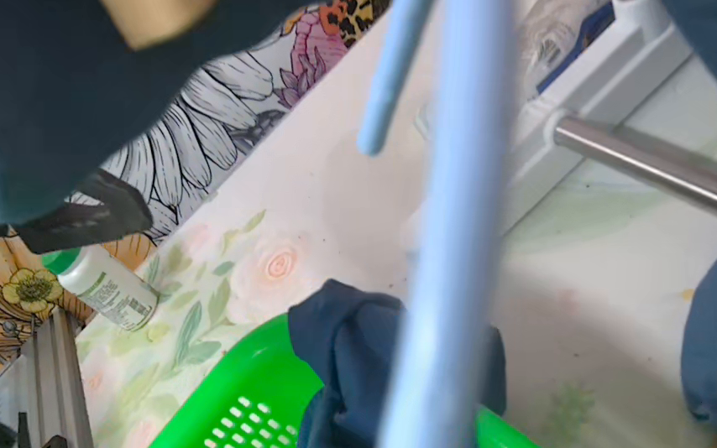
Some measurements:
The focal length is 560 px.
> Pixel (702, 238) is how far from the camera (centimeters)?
31.8
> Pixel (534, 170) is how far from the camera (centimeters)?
37.6
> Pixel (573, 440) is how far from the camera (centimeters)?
28.2
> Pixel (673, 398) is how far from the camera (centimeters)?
27.2
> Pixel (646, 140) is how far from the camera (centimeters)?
37.8
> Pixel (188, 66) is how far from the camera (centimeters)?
12.1
